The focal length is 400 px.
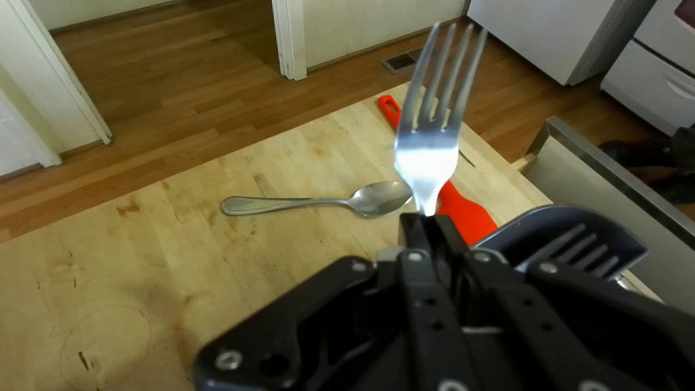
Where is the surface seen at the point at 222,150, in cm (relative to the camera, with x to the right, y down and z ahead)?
(-53.3, -19.6, 165.7)

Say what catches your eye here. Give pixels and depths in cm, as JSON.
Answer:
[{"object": "fork", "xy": [427, 157], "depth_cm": 17.7}]

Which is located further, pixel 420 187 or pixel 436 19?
pixel 436 19

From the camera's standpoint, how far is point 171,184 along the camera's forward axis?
0.42 m

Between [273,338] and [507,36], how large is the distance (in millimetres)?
2362

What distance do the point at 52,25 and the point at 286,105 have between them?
1369 mm

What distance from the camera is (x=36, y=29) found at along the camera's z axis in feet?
4.12

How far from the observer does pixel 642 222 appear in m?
0.50

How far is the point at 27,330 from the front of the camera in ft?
1.08

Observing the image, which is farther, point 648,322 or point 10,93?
point 10,93

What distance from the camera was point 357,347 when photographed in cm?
12.0

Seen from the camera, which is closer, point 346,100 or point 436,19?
point 346,100

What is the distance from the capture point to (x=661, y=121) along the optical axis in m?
1.78

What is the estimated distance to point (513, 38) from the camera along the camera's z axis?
6.849 feet

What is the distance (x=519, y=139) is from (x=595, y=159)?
1.35 metres

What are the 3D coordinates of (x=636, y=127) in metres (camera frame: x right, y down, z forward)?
(1.327, -0.323, 1.855)

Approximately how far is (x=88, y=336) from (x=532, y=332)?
0.36 m

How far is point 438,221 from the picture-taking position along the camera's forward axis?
15.8 centimetres
